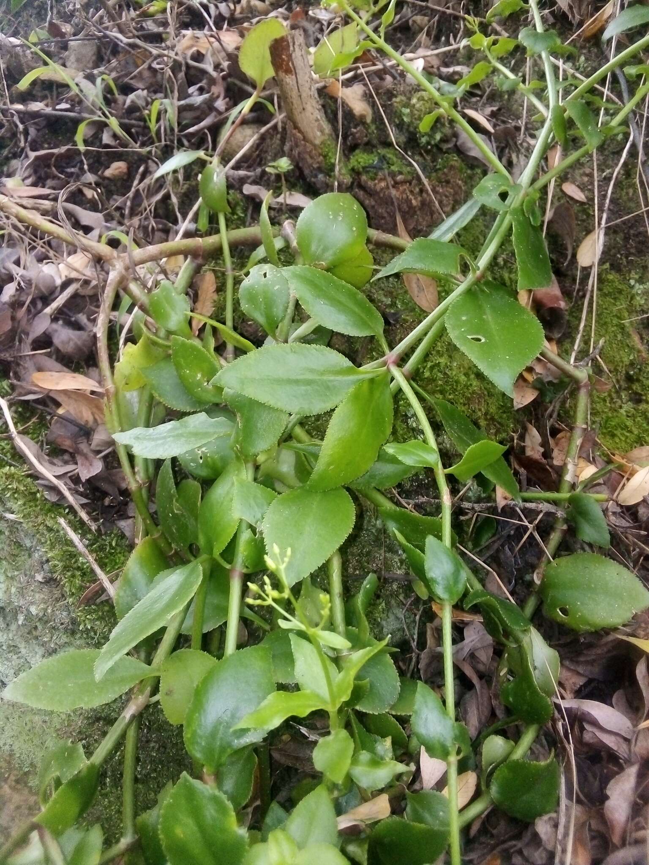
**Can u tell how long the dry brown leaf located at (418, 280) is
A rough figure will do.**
6 centimetres

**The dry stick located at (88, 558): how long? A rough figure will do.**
5 centimetres

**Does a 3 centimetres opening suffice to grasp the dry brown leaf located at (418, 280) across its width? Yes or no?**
yes

